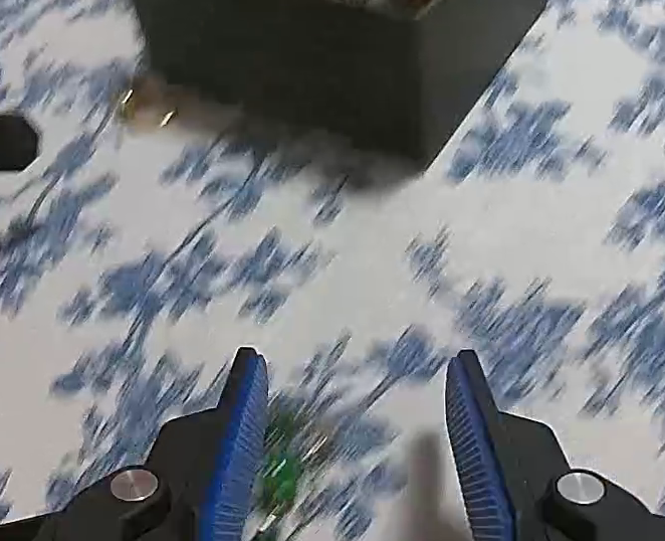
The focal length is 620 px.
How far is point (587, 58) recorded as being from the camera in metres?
0.223

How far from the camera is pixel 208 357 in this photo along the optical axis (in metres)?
0.162

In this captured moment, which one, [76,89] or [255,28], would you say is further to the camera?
[76,89]

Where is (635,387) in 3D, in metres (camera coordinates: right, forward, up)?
(0.075, 0.141, -0.031)

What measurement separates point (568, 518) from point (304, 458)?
78 millimetres

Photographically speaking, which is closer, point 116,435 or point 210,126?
point 116,435

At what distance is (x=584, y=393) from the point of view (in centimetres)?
14.3

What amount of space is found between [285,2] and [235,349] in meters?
0.100

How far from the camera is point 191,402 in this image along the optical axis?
0.155m

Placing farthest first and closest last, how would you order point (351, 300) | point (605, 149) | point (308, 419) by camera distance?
point (605, 149) → point (351, 300) → point (308, 419)

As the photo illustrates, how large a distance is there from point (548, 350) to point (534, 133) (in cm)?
8.4

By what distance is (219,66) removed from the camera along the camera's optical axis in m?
0.214

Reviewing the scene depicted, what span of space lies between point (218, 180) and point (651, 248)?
0.139 meters

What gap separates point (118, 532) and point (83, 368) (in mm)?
101

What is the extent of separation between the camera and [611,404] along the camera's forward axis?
139 millimetres

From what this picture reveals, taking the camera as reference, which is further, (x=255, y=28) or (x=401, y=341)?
(x=255, y=28)

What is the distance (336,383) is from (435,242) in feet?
0.169

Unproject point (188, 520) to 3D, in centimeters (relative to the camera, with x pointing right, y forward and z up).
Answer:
(-2.0, 7.8, -3.4)

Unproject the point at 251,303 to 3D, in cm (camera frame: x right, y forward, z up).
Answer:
(-2.2, 17.1, -0.9)

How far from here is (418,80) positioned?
6.54 inches

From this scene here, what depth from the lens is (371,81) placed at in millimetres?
175

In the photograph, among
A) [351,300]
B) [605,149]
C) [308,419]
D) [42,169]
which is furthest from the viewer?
[42,169]

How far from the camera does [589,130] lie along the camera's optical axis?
198 mm
